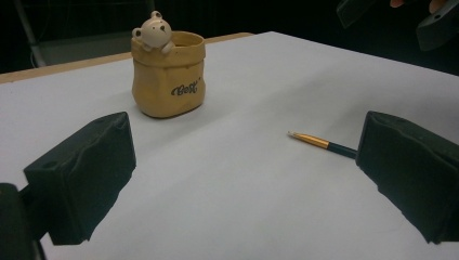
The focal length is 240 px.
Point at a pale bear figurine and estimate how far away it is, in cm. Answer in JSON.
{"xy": [154, 35], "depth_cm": 20.7}
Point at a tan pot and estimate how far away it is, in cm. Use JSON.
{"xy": [168, 85], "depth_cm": 24.2}
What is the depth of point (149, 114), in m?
0.259
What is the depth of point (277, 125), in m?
0.270
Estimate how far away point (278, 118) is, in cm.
28.1
